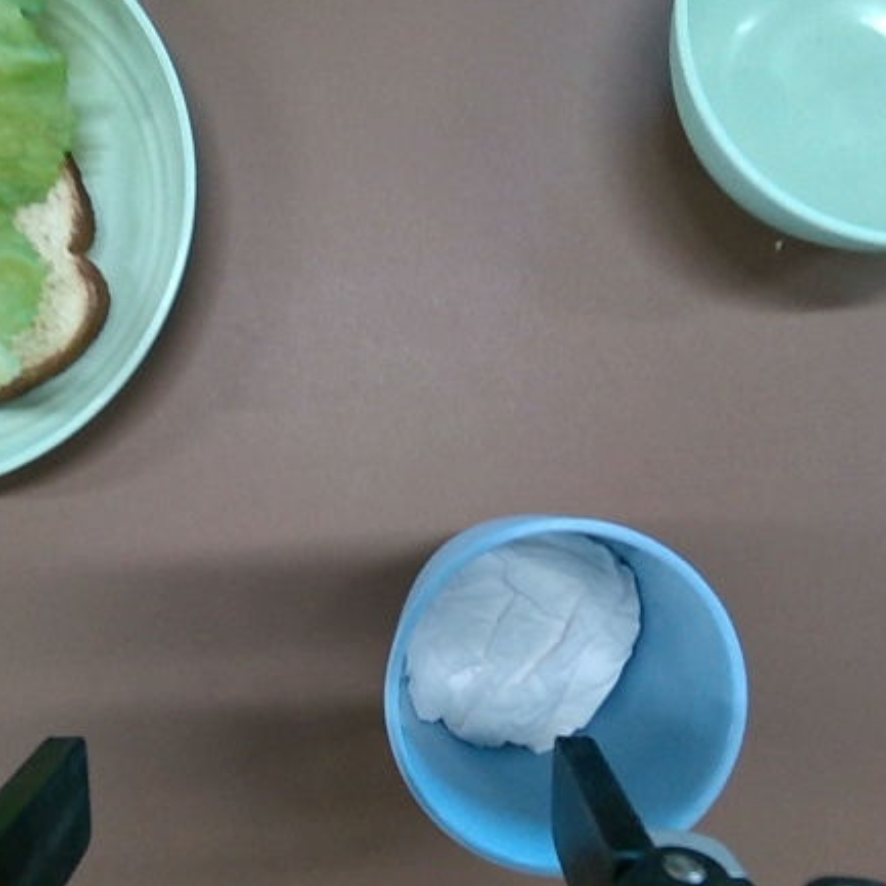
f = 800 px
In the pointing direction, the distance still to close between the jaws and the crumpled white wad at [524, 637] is 7 centimeters.
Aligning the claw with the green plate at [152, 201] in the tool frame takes 6 centimeters left and 14 centimeters up.
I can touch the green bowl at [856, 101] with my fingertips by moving 17 centimeters right, 17 centimeters up and 11 centimeters forward.
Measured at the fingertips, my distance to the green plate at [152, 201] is 19 centimeters.
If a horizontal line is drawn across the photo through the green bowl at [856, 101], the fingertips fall below it.
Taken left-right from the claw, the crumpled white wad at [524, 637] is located 5 centimeters right.
